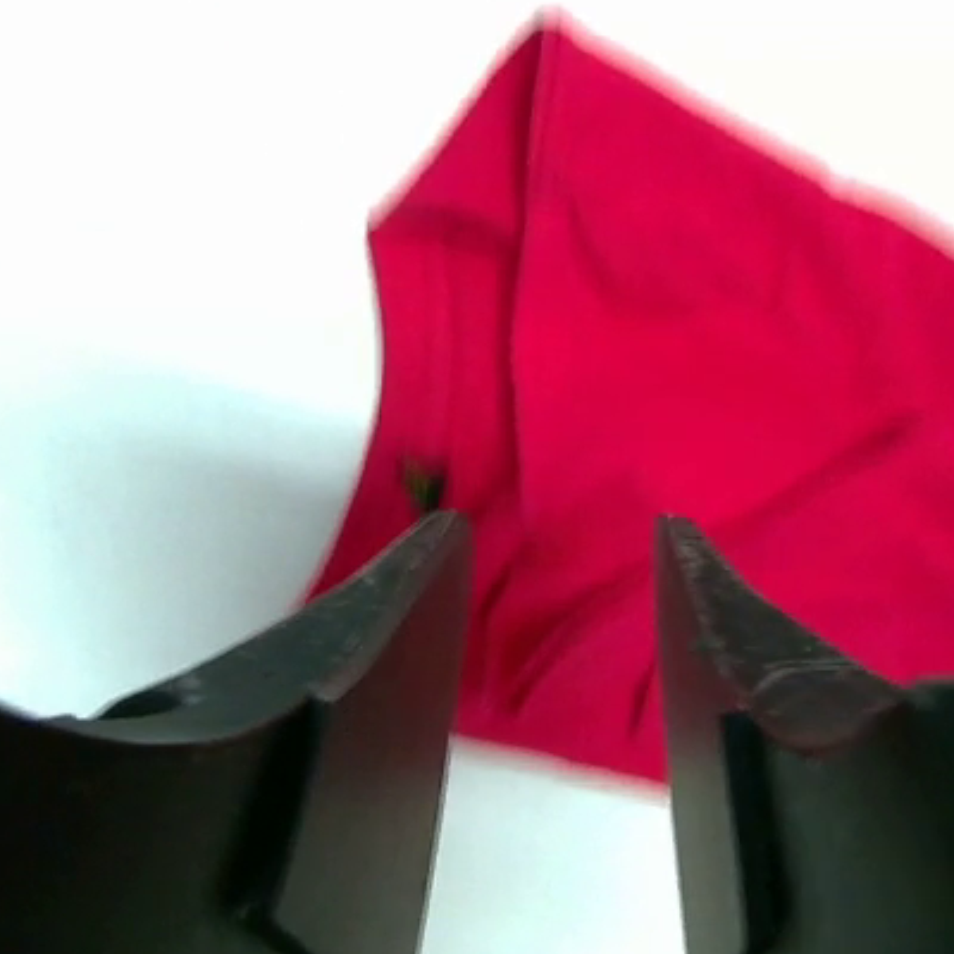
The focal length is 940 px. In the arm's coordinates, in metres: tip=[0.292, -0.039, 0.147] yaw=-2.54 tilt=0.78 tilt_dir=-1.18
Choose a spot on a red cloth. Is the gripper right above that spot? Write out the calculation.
Red cloth: at (645, 320)
Where the gripper would land: (490, 433)
Offset right in the image ≈ 0.047 m
Offset up in the image ≈ 0.033 m
Image right, in the arm's axes = (cos(yaw), sin(yaw)) = (cos(-2.54), sin(-2.54)) = (-0.824, -0.566)
Image up, in the arm's axes = (-sin(yaw), cos(yaw)) = (0.566, -0.824)
Move = offset right × image right + offset up × image up = 0.047 × (-0.824, -0.566) + 0.033 × (0.566, -0.824) = (-0.020, -0.054) m
Goal = tip + move = (0.292, -0.039) + (-0.020, -0.054) = (0.272, -0.093) m
Distance to move = √((-0.020)² + (-0.054)²) = 0.058 m
Lined up (within 0.02 m)? 0.058 ≥ 0.02, so no
